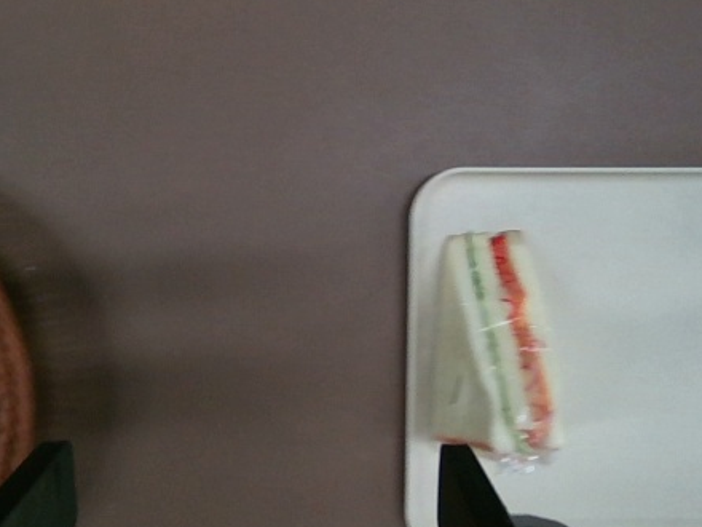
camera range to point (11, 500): 114 mm
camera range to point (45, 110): 388 mm
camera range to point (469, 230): 418 mm
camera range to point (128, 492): 423 mm
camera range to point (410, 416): 426 mm
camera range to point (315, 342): 421 mm
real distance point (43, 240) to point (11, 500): 321 mm
